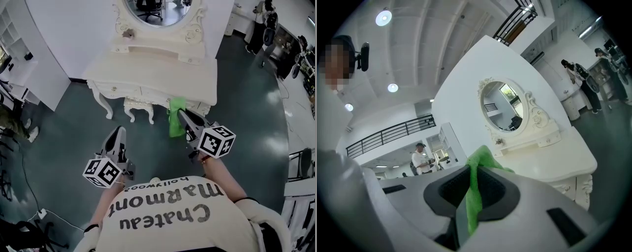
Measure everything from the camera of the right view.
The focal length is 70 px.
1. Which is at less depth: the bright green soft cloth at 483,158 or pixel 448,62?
bright green soft cloth at 483,158
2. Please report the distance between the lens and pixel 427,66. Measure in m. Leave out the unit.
3.411
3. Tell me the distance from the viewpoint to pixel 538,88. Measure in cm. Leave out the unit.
43.3
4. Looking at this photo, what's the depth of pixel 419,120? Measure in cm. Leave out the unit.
377.6
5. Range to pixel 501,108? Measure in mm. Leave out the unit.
781
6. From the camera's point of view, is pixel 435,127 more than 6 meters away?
no
